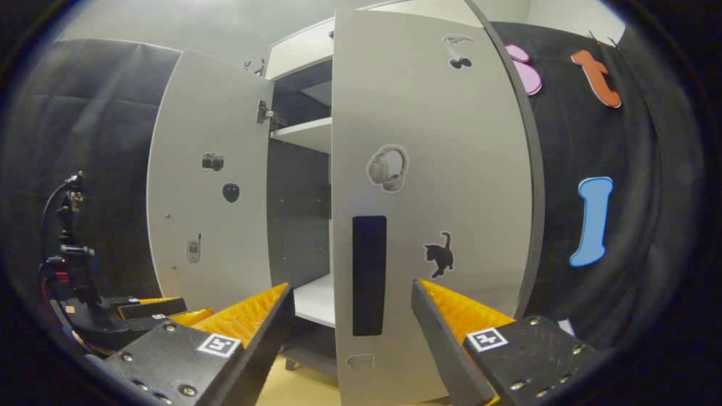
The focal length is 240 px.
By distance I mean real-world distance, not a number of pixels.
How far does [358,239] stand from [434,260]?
0.090m

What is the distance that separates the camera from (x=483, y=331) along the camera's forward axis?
0.251ft

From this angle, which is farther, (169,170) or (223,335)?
(169,170)

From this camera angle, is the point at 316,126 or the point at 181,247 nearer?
the point at 181,247

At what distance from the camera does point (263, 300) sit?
121 millimetres

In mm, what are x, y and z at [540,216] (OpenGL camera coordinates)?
(221, -23, -220)

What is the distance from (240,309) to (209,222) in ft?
1.087

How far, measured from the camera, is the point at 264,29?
36.28 inches

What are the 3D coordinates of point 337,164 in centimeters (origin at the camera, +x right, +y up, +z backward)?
(-2.5, 4.8, -24.7)

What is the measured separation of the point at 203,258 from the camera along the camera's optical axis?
1.131 ft

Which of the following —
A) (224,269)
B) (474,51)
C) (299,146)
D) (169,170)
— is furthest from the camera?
(299,146)

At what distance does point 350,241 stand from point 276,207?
33.3cm

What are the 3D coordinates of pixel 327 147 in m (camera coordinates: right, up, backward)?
(-0.093, 0.177, -0.623)

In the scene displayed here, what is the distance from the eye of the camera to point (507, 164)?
9.05 inches

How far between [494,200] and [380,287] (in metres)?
0.173

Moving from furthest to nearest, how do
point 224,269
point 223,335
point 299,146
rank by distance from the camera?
point 299,146
point 224,269
point 223,335

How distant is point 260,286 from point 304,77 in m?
0.570

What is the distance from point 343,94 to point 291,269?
51.1 centimetres

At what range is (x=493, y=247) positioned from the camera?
0.235 metres

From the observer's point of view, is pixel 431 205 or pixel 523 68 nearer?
pixel 431 205

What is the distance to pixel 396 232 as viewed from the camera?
0.246 meters

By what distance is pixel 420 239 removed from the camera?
0.799 feet

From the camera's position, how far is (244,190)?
0.430 metres
